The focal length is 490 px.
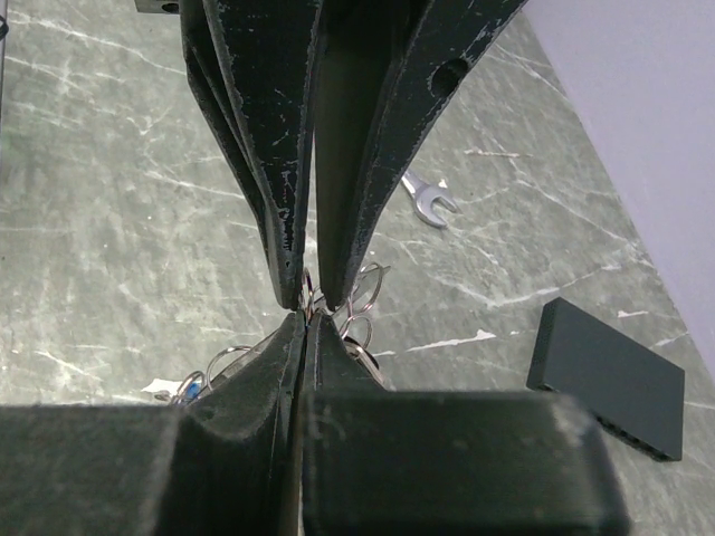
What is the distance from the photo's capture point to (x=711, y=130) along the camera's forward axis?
1.852 ft

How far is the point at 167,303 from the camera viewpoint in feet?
1.28

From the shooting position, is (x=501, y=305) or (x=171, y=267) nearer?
(x=171, y=267)

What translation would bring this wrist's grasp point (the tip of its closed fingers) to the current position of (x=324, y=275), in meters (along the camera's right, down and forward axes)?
(0.004, -0.016, -0.006)

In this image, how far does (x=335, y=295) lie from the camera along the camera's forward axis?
14.5cm

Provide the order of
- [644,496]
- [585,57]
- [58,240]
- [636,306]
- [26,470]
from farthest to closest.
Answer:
1. [585,57]
2. [636,306]
3. [644,496]
4. [58,240]
5. [26,470]

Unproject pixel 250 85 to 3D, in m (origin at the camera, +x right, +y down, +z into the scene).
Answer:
(-0.020, -0.034, 0.088)

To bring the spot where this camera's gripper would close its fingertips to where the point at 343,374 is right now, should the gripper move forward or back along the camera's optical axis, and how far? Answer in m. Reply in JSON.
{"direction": "back", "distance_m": 0.055}

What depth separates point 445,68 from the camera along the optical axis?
0.320 ft

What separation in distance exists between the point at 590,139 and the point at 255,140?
0.71 metres

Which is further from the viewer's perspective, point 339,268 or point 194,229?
point 194,229

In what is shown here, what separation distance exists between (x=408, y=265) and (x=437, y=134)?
191mm

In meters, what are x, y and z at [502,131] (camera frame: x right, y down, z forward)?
(0.185, -0.177, 0.635)

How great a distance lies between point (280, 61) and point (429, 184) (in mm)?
468

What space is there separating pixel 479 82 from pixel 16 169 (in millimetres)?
557

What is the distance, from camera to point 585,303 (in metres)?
0.56

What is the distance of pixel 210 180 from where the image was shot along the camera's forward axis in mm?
454

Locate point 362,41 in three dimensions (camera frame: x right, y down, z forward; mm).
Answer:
(1, -46, 99)

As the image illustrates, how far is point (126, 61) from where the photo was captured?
0.48 meters

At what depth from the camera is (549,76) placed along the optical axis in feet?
2.38

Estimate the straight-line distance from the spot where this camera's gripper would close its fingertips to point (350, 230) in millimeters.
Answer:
37

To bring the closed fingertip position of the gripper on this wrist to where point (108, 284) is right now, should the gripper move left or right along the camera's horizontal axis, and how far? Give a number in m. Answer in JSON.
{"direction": "left", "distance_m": 0.187}

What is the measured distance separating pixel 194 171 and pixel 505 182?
361mm

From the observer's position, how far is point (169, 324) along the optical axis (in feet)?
1.26

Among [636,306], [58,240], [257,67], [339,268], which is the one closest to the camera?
[257,67]

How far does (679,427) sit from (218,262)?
1.556 feet
